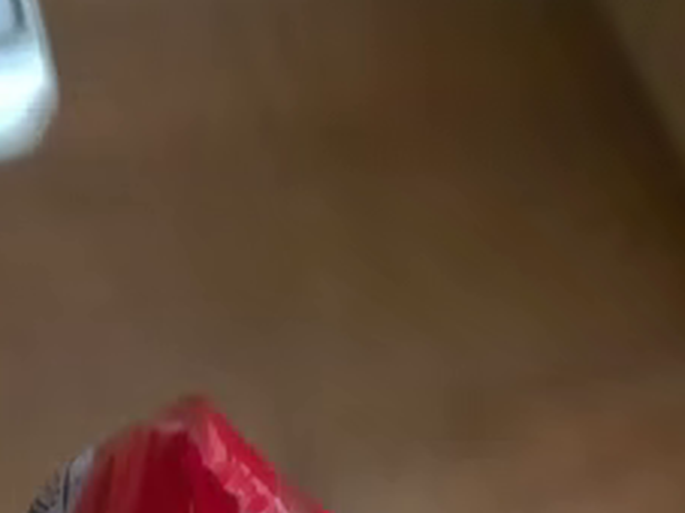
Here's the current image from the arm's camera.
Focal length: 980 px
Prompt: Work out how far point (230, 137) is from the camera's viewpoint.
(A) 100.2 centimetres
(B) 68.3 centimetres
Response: B

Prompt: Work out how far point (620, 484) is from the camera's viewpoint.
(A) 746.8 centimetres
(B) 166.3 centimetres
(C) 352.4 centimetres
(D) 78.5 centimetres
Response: D

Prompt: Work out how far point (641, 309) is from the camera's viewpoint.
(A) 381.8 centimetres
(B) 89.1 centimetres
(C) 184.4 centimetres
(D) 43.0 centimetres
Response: B

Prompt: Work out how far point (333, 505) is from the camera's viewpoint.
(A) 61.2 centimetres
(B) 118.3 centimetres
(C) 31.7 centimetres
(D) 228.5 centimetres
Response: A

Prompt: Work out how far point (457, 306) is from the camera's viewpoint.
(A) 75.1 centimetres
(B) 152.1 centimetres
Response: A

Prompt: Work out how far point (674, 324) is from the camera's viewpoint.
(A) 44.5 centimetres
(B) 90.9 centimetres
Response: B

